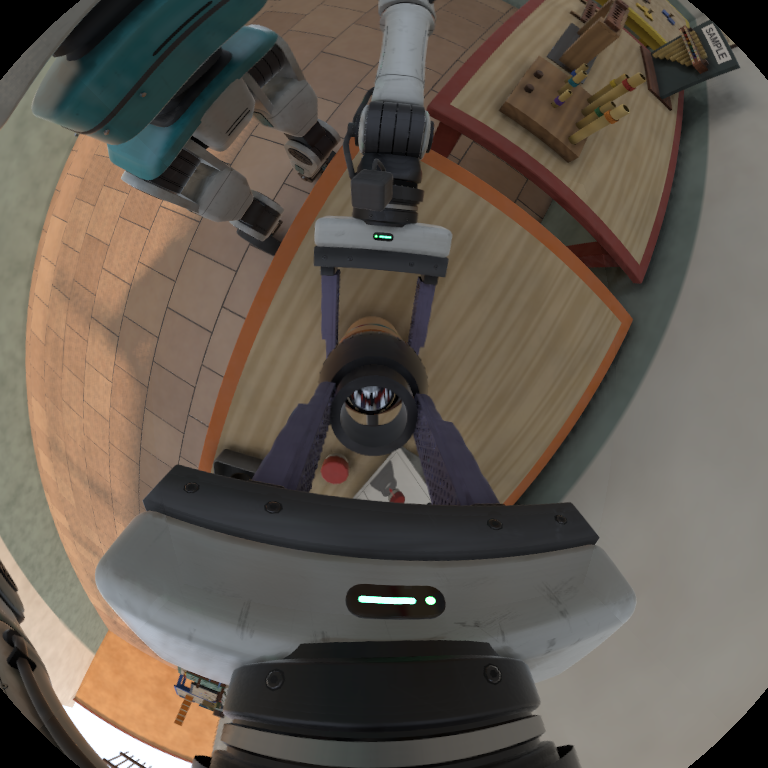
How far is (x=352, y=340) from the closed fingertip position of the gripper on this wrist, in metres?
0.052

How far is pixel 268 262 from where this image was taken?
1097 millimetres

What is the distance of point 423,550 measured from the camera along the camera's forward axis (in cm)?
6.0

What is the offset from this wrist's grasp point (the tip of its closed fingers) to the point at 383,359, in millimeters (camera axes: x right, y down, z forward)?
(7, -31, -5)

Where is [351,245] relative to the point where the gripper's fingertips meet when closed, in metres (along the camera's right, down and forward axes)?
(-0.023, -0.143, 0.045)

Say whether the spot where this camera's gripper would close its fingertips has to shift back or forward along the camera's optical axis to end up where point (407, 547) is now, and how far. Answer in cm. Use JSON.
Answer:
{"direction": "back", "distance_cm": 14.7}

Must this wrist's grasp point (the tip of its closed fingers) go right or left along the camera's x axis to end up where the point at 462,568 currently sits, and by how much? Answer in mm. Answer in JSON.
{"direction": "right", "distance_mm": 25}

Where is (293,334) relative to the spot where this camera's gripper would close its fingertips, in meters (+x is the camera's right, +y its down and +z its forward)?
(-0.130, -0.089, 0.221)

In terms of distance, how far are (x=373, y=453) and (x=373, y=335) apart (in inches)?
3.51

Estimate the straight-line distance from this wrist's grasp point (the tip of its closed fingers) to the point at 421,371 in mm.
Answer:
47

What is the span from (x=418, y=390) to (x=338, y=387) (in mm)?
57

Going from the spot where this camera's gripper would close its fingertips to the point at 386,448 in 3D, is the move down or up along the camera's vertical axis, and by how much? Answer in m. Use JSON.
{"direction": "down", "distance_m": 0.029}

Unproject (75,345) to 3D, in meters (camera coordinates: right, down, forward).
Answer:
(-1.959, -0.245, 1.123)

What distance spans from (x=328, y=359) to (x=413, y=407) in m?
0.082

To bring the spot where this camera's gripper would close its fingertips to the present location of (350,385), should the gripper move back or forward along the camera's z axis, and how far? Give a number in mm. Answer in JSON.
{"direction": "back", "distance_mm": 30}

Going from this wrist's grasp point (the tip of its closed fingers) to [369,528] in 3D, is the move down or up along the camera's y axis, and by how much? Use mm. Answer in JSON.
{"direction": "down", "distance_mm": 21}

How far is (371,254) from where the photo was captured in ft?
0.847

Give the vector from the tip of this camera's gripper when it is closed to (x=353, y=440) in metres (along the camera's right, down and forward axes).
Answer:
(-0.013, 0.023, -0.018)

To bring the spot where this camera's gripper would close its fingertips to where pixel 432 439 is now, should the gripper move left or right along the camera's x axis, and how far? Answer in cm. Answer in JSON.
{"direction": "right", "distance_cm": 3.2}

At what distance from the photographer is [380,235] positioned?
0.246 meters
